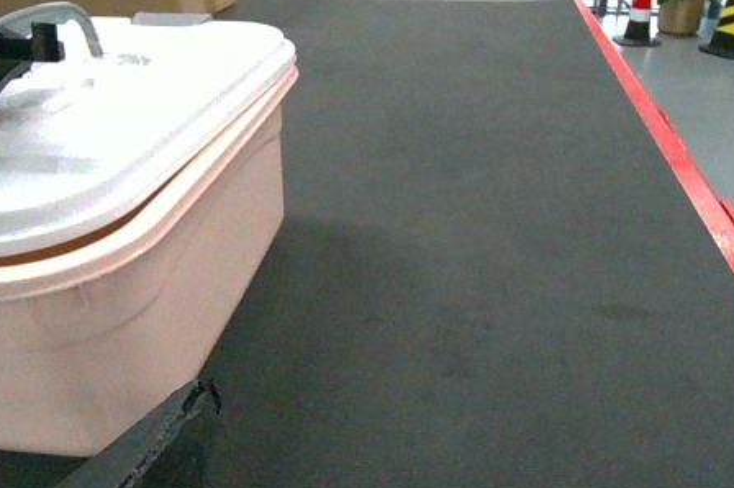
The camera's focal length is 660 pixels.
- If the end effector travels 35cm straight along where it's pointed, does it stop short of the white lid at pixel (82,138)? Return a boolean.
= false
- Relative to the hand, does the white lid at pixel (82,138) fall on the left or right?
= left
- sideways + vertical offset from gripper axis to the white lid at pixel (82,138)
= left 18.1cm, then down 4.8cm
